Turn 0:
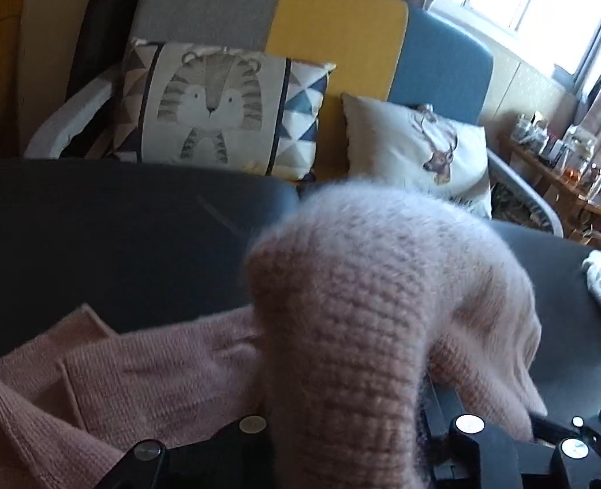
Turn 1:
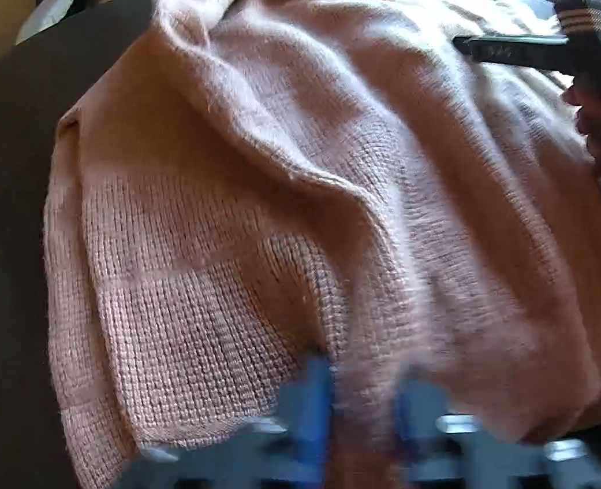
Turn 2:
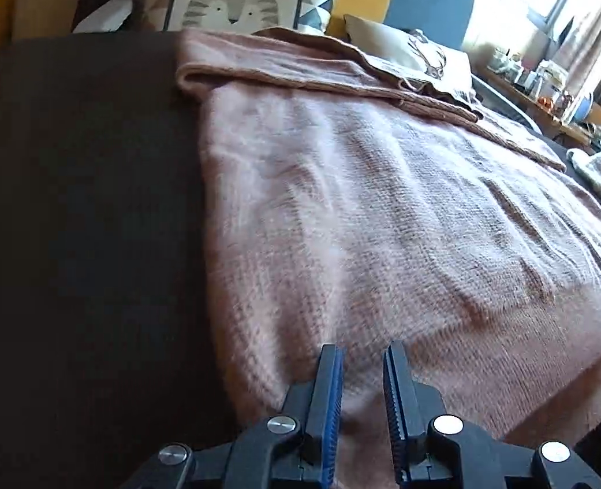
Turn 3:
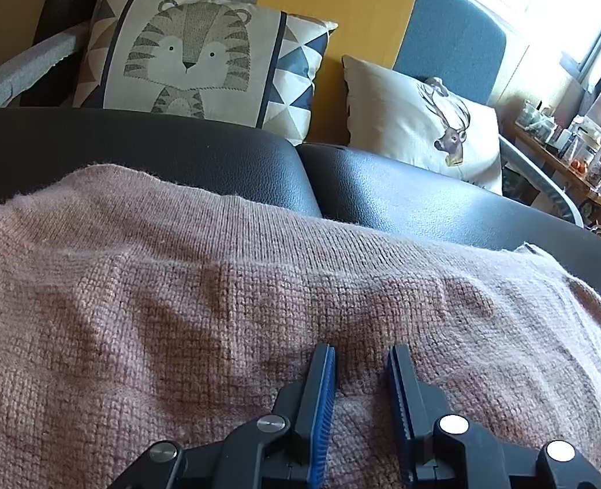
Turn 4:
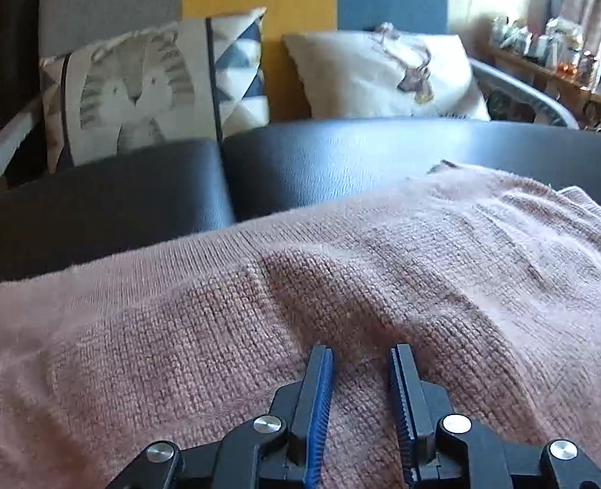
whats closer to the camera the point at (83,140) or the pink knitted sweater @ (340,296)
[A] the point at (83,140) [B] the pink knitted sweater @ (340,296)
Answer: [B] the pink knitted sweater @ (340,296)
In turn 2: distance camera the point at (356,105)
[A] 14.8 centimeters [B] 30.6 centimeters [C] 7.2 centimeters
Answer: [B] 30.6 centimeters
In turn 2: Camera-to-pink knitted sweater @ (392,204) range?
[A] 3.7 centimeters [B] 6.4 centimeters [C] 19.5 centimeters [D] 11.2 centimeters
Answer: [C] 19.5 centimeters
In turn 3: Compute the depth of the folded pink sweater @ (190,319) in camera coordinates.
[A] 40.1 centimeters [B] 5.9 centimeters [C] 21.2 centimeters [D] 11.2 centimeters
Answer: [D] 11.2 centimeters
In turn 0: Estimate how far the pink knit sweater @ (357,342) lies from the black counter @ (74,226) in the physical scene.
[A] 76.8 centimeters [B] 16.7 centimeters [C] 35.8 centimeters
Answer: [C] 35.8 centimeters
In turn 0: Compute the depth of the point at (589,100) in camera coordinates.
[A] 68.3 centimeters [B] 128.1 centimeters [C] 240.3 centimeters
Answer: [B] 128.1 centimeters
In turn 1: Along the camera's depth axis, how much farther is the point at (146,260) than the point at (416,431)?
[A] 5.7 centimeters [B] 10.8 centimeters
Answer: [A] 5.7 centimeters
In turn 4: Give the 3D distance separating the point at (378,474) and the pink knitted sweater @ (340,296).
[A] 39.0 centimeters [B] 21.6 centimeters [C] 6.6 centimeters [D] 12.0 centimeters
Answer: [C] 6.6 centimeters
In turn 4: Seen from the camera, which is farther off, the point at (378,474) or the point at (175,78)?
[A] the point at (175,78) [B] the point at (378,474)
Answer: [A] the point at (175,78)
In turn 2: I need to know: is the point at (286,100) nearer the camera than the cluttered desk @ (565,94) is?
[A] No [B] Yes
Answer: [B] Yes
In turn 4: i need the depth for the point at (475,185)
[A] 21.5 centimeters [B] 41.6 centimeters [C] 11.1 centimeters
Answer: [A] 21.5 centimeters
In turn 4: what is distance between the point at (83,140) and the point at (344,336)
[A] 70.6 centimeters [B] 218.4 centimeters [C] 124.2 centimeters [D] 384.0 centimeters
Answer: [A] 70.6 centimeters
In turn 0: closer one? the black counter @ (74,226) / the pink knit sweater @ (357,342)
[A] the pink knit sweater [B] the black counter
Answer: [A] the pink knit sweater
